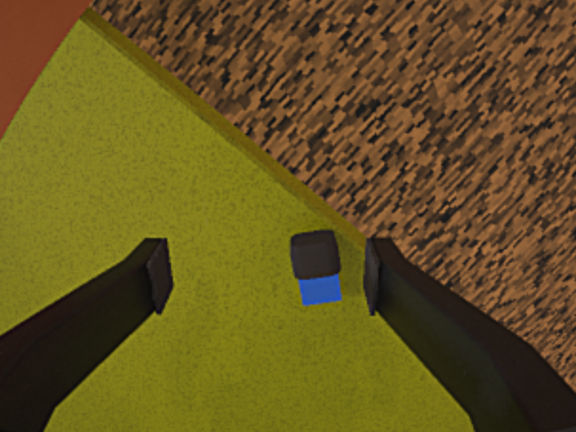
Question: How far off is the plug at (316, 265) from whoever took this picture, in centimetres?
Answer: 20.5

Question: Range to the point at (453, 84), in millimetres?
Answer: 959

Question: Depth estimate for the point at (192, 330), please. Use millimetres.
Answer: 240

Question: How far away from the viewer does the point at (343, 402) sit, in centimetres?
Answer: 25.6

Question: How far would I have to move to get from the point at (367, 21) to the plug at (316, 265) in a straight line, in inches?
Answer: 33.8

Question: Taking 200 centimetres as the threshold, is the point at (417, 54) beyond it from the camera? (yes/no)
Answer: no

